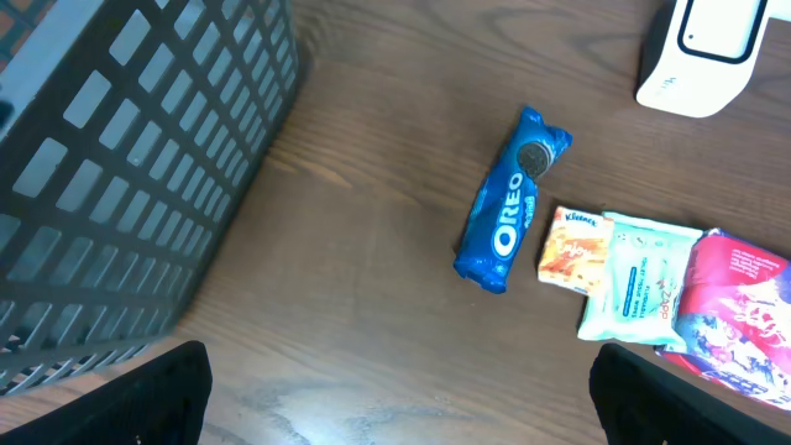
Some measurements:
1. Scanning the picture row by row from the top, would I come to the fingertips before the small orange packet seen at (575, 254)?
No.
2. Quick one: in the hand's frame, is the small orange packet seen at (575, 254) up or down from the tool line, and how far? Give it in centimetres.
The gripper should go 11.6 cm down.
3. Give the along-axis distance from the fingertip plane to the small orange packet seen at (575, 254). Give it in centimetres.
That'd be 24.7 cm.
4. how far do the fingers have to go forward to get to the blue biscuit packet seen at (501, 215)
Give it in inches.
The blue biscuit packet seen at (501, 215): 10.8 in.
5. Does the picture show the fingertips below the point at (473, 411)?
No.
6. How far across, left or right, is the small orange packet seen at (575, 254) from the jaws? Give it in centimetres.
Best guess: 16.2 cm right.
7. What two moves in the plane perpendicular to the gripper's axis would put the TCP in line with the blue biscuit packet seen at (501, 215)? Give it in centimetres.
Shift 9.7 cm right and 8.9 cm down.
